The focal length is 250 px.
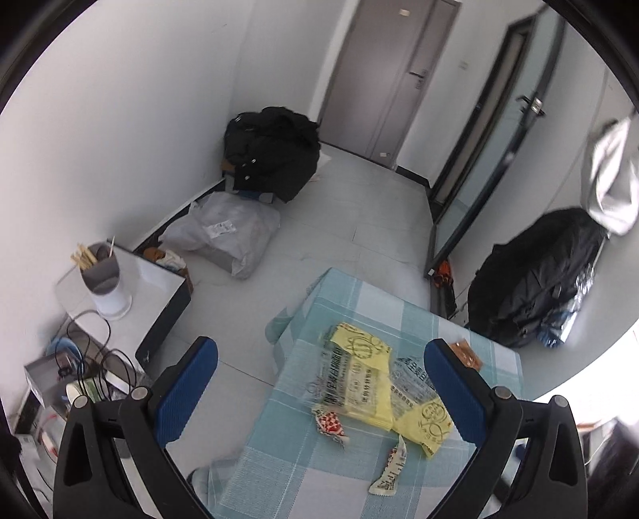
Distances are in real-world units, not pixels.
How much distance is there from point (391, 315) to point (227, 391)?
49.6 centimetres

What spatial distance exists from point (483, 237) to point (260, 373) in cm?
102.6

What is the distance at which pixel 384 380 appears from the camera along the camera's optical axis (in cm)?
24.1

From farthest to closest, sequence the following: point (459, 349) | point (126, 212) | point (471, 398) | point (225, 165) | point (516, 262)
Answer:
point (225, 165)
point (126, 212)
point (516, 262)
point (459, 349)
point (471, 398)

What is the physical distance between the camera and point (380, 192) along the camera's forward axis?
1.736m

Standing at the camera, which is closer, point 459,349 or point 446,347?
point 446,347

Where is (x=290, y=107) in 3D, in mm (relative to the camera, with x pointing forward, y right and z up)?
(1539, -215, 1239)

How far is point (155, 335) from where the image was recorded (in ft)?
1.497

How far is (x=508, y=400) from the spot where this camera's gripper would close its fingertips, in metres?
0.099

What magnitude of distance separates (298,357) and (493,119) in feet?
5.748

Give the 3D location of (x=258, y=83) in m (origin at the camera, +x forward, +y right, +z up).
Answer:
(0.973, -0.315, 0.983)

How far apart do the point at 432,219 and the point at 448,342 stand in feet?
5.209

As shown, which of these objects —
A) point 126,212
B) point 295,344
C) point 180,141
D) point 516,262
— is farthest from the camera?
point 180,141

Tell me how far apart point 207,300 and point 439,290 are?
98.9 cm

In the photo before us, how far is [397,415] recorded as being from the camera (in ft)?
0.797

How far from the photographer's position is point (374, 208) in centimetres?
151.4

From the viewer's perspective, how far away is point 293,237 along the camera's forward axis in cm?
109.1

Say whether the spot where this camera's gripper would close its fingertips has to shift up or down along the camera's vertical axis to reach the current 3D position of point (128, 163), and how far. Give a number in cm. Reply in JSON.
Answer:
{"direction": "up", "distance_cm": 36.5}

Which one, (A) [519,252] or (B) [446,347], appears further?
(A) [519,252]

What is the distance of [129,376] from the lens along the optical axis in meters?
0.408

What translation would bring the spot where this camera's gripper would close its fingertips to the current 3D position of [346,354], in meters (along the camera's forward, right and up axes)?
(0.139, 0.032, -0.058)

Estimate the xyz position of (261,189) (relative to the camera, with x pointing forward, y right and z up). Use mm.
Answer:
(970, -238, 350)

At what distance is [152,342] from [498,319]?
33.05 inches

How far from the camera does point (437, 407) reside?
24.5cm

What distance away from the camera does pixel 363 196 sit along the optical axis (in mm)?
1595

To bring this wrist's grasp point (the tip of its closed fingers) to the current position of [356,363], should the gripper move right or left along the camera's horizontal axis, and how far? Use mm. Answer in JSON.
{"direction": "right", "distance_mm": 42}

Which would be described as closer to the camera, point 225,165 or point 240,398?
point 240,398
